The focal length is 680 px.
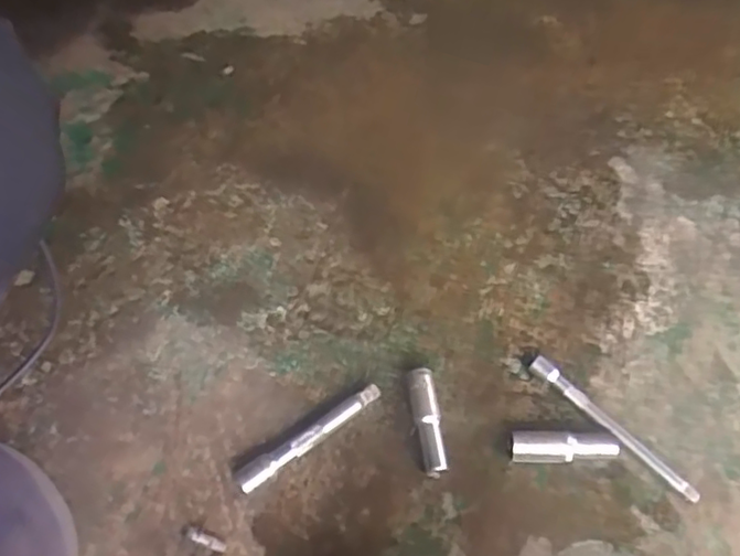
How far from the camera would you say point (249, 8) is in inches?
31.22

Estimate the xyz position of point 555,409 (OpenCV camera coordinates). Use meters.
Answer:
(0.147, 0.104, 0.537)

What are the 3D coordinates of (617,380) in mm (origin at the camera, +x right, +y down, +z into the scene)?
(201, 83, 551)

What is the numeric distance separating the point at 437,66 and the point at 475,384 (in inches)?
14.98

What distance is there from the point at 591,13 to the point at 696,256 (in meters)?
0.41

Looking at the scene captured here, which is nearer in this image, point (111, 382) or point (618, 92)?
point (111, 382)

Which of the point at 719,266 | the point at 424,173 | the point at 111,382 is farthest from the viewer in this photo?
the point at 424,173

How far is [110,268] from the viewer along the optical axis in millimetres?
602

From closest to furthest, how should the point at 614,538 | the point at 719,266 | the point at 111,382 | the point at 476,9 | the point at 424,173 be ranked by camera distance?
the point at 614,538 < the point at 111,382 < the point at 719,266 < the point at 424,173 < the point at 476,9

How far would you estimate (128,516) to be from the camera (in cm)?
49.3

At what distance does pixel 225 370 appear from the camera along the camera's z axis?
55.2 centimetres

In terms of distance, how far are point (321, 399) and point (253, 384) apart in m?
0.06

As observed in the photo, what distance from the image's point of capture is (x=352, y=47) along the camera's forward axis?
2.534 feet

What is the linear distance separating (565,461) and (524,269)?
0.576ft

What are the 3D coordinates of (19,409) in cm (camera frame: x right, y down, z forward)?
(-27.6, 10.4, 53.2)

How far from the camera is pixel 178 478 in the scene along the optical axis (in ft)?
1.66

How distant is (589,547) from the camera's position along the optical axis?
1.603 ft

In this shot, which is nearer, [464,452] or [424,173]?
[464,452]

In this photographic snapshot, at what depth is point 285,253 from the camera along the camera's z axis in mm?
616

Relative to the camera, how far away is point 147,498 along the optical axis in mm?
500

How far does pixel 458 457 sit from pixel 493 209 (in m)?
0.24

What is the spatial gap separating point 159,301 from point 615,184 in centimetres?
43.9
